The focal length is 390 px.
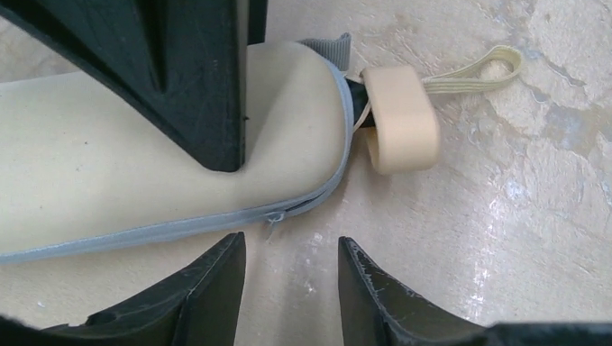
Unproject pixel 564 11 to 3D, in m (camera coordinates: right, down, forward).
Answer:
(0.144, -0.090, 0.215)

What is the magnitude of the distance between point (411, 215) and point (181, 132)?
0.113 metres

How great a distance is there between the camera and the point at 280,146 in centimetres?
14.0

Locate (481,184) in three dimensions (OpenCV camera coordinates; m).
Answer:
(0.085, 0.006, 0.187)

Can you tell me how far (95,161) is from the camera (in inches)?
5.40

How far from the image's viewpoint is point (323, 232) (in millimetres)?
183

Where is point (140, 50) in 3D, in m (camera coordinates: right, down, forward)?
(-0.043, -0.032, 0.102)

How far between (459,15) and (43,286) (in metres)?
0.256

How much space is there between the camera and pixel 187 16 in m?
0.095

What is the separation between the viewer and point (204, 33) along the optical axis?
0.097 metres

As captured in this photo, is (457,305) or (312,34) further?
(312,34)

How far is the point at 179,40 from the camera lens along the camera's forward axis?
0.100 m

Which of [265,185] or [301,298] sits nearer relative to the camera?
[265,185]

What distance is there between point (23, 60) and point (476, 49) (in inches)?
10.03

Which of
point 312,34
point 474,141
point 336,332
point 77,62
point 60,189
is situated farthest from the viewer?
point 312,34

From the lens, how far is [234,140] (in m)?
0.123

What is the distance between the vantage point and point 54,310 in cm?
17.9

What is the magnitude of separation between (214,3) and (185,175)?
0.217ft

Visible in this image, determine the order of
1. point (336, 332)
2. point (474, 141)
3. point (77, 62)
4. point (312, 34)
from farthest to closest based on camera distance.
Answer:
point (312, 34), point (474, 141), point (336, 332), point (77, 62)

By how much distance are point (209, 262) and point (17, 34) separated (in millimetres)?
214

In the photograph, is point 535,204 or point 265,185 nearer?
point 265,185

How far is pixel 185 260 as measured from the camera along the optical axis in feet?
0.600

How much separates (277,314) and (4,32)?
8.96 inches
